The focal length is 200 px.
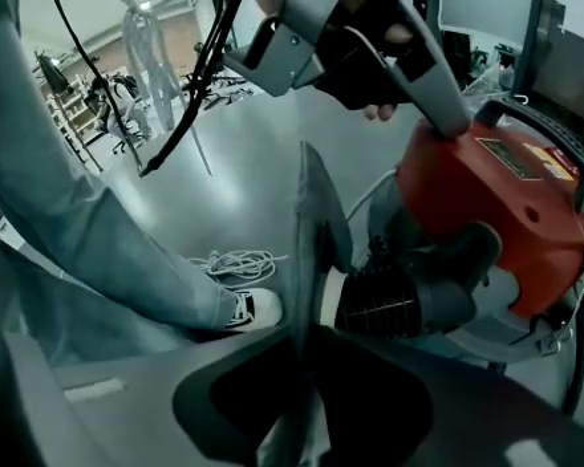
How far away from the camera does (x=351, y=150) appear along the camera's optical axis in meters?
0.979

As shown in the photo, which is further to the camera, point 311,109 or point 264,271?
point 311,109

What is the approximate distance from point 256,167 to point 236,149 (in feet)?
1.054

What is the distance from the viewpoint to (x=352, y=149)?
985 mm

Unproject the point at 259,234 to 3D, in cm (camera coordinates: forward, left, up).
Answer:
(75.9, 12.4, -0.3)

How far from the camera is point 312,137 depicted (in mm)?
1140

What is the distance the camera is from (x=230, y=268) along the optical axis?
648 millimetres

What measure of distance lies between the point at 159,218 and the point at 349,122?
126.9 centimetres

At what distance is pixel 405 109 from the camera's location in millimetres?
1197

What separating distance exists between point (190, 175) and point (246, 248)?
29.64 inches

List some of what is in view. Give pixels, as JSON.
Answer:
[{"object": "white cable", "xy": [230, 266]}, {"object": "black ribbed hose cuff", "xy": [397, 291]}, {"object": "red vacuum cleaner", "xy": [511, 193]}]

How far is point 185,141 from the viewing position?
1562 mm

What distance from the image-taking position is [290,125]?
4.264ft

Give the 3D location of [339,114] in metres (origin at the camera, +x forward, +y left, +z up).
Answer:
(1.276, -0.322, 0.852)

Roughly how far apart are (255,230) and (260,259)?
0.154 meters

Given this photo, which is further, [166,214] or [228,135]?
[228,135]

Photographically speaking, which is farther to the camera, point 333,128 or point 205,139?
point 205,139

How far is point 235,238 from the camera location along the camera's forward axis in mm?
774
